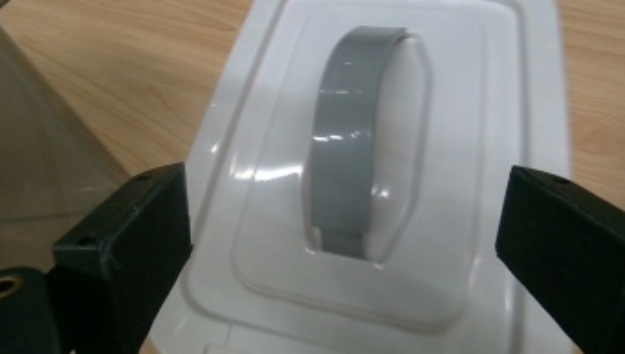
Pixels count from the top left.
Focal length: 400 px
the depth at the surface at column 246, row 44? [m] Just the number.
0.225
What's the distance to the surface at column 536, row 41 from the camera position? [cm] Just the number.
20.3
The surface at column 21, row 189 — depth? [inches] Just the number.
8.1
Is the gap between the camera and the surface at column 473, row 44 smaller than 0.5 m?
yes
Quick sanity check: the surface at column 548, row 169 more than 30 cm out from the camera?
no
